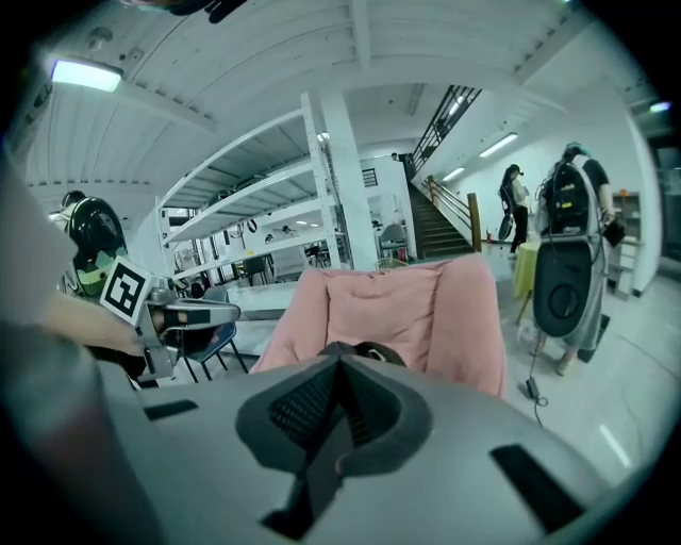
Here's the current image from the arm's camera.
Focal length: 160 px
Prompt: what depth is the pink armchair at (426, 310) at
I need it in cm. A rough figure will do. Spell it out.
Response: forty centimetres

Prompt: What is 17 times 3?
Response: 51

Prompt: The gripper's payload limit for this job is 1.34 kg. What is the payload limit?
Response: 1.34 kg

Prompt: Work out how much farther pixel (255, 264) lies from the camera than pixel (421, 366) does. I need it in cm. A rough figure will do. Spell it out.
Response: two hundred seventy-six centimetres

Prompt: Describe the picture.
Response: A fisheye view past a gripper shows a pink padded chair in a bright white room with metal shelving, a staircase and people wearing equipment on their backs.

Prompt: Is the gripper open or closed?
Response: It looks closed

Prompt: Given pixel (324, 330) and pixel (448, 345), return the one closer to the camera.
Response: pixel (448, 345)

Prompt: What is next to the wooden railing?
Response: A staircase

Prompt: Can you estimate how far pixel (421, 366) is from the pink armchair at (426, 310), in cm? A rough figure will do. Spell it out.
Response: fifteen centimetres

